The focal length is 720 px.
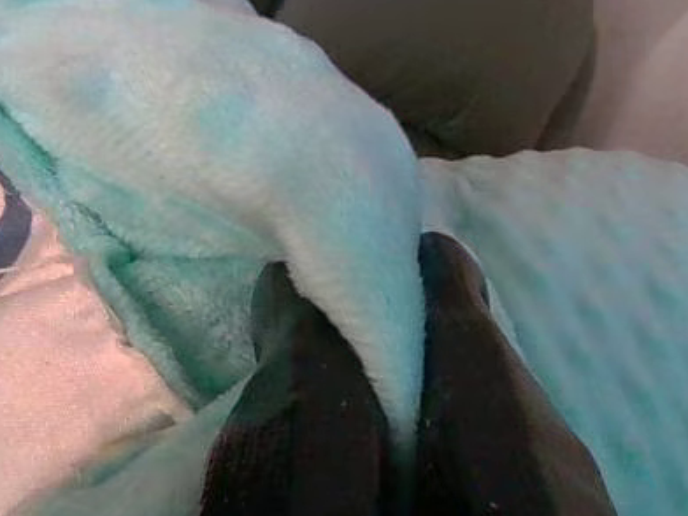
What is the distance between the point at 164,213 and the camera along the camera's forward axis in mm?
105

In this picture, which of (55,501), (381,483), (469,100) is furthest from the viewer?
(469,100)

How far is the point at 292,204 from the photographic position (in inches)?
3.22

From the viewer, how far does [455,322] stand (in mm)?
72

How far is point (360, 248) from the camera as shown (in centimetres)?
7.6

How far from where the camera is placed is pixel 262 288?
0.086 metres

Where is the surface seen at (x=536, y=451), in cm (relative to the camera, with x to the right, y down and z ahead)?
(1.6, 1.7, 6.1)

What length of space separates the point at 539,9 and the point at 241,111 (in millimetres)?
957

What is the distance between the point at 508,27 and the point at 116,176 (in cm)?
90.2

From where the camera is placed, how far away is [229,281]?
0.335ft

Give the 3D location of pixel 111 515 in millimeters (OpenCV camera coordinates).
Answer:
(-24, 27, 75)

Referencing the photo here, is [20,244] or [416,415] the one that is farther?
[20,244]

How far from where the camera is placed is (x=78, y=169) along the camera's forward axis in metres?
0.112

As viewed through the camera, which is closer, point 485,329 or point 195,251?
point 485,329

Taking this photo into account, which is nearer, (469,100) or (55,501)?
(55,501)

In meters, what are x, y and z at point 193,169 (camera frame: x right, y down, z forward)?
(-0.020, -0.012, 0.096)

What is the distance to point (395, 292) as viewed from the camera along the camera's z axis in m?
0.074

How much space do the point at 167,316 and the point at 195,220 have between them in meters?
0.017

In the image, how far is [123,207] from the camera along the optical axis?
0.359ft

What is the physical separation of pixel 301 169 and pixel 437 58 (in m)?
0.838

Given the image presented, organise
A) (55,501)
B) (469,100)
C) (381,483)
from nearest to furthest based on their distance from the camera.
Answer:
(381,483) < (55,501) < (469,100)

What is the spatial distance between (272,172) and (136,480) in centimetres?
3.9

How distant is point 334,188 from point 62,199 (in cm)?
5.5
